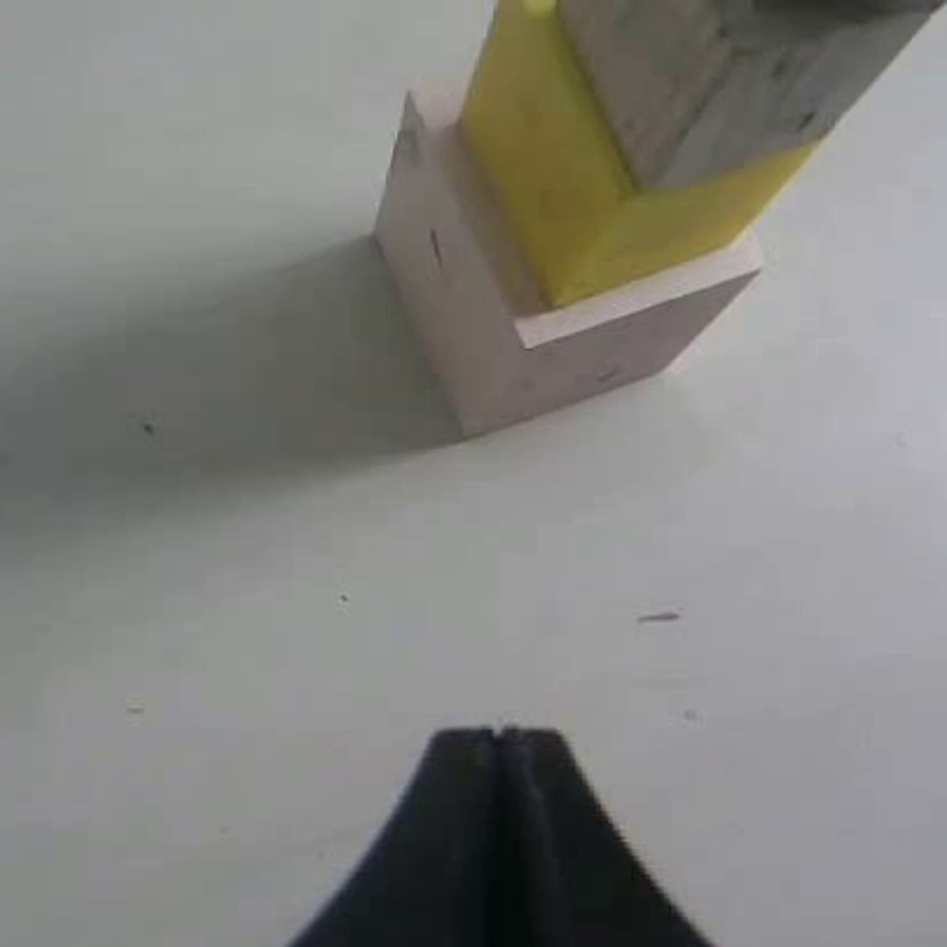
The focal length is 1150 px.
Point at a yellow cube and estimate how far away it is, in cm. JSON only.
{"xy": [590, 232], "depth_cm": 28.0}
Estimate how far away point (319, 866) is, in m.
0.335
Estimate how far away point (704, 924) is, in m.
0.356
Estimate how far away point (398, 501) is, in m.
0.372
